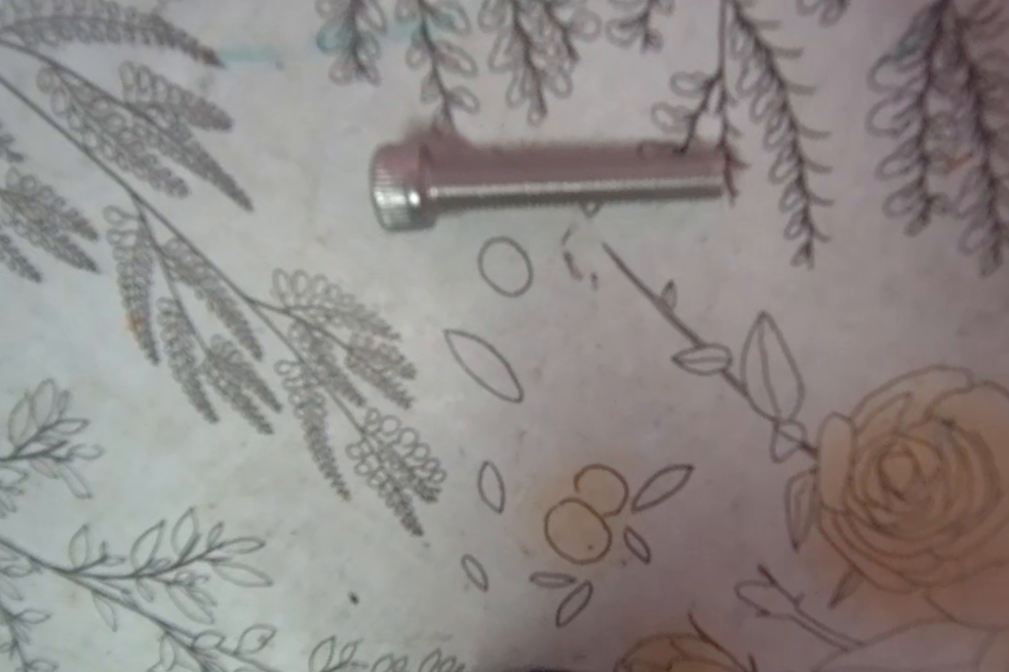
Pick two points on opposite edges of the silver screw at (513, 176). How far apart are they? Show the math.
Real span ≈ 3.7 cm
Endpoints: (371, 189), (722, 158)
Span in the image = √((722 - 371)² + (189 - 158)²) = 352 px
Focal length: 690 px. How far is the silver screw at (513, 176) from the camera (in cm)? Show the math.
Distance = focal length × real span / span in the image = 690 × 3.7 / 352 = 7.3 cm
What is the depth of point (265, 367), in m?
0.085
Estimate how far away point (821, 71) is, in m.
0.069
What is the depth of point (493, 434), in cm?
8.5
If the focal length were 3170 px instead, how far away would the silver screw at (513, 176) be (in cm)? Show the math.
Distance = focal length × real span / span in the image = 3170 × 3.7 / 352 = 33.3 cm
